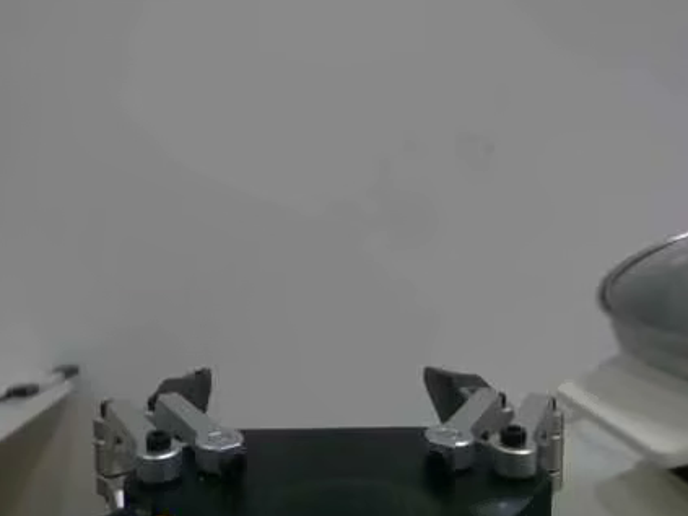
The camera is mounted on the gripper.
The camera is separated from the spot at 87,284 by 61.6 centimetres.
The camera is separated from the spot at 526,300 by 62.0 centimetres.
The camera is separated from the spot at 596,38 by 58.2 centimetres.
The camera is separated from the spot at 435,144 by 59.6 centimetres.
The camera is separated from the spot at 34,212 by 60.5 centimetres.
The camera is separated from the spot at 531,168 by 59.9 centimetres.
